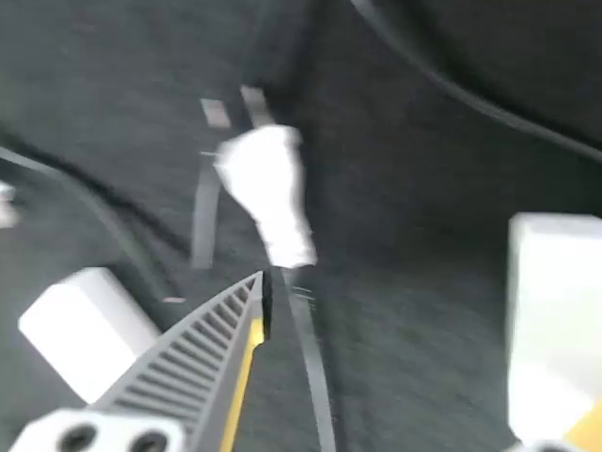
What's farther from the viewpoint: the spot at pixel (x=341, y=34) or the white block at (x=85, y=330)?
=> The white block at (x=85, y=330).
Please tell me the depth of the spot at pixel (x=167, y=129) as seen from the camera.
=> Roughly 5.9 in.
How much distance separates the camera from the spot at pixel (x=297, y=418)?
=> Roughly 6.3 in.
From where this photo was taken, how far away is the spot at pixel (x=52, y=319)?
=> Roughly 6.3 in.
Which is further off, the spot at pixel (x=191, y=76) or the spot at pixel (x=62, y=158)?
=> The spot at pixel (x=62, y=158).
Estimate the camera's range to the spot at pixel (x=81, y=303).
=> Roughly 6.1 in.
